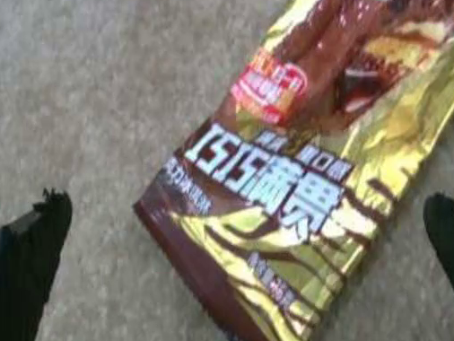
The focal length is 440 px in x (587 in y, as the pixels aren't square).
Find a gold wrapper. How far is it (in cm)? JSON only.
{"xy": [349, 119], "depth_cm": 15.2}
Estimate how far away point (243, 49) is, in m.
0.185
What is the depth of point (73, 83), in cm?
21.3
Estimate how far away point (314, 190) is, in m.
0.146
